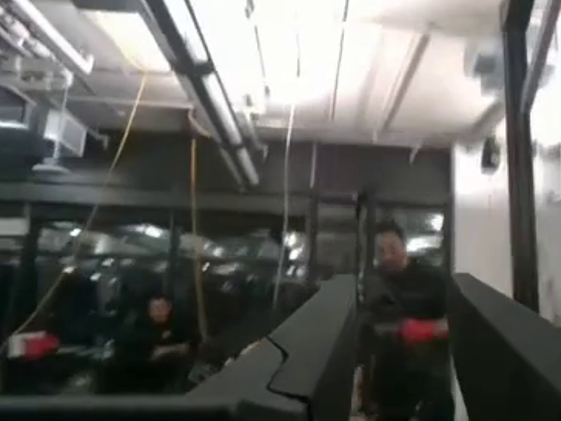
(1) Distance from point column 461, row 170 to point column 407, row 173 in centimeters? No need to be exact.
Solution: 48 cm
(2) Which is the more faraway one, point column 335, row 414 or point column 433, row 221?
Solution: point column 433, row 221
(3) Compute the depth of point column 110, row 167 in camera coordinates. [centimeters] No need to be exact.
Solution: 458 cm
